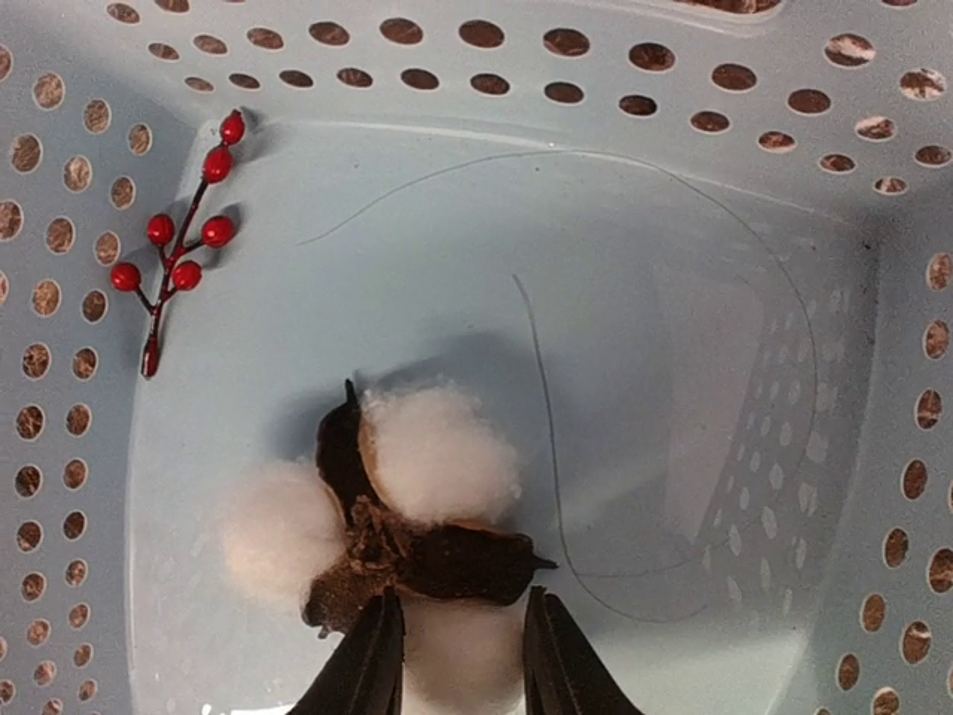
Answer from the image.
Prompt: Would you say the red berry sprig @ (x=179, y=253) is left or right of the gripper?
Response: Left!

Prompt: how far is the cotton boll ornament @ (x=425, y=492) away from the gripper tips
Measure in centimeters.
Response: The cotton boll ornament @ (x=425, y=492) is 2.7 centimeters away.

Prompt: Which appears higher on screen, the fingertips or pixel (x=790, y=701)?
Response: In the image, the fingertips appear higher than pixel (x=790, y=701).

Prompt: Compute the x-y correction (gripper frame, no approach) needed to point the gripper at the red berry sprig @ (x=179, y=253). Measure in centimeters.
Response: In gripper coordinates, pointing the fingers straight at the red berry sprig @ (x=179, y=253) calls for a shift of 7.4 centimeters to the left and 6.1 centimeters up.

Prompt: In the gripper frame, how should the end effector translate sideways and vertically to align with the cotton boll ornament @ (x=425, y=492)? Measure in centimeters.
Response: The alignment correction needed for the cotton boll ornament @ (x=425, y=492) in the gripper's own frame is 0.8 centimeters to the left and 2.0 centimeters up.

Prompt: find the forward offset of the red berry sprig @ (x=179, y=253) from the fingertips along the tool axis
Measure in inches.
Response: 2.1 inches from the fingertips.

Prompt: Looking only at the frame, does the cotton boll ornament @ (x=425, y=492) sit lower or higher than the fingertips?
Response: The cotton boll ornament @ (x=425, y=492) is higher in the frame.

